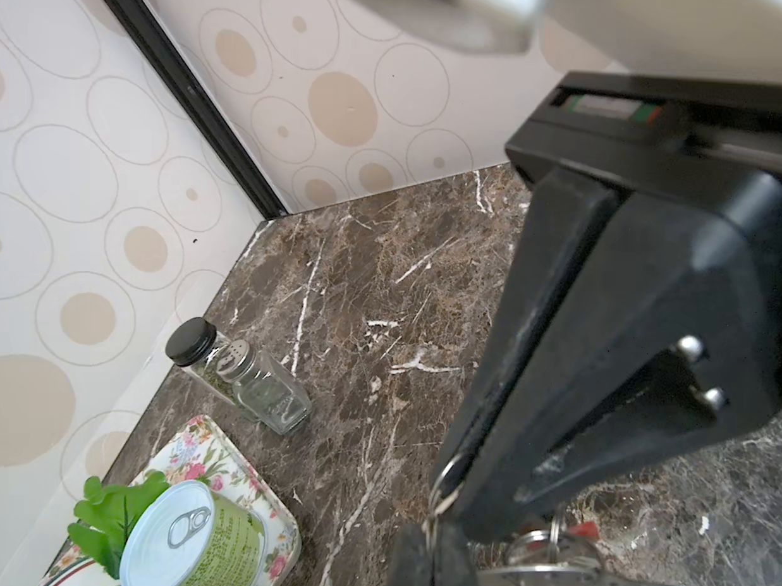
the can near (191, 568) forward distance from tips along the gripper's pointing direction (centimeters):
11.8
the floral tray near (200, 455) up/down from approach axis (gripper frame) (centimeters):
down: 22.6
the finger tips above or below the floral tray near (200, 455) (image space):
below
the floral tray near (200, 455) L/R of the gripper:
left
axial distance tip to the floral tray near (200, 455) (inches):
10.2
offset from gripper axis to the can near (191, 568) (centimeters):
left: 15.3; down: 18.0
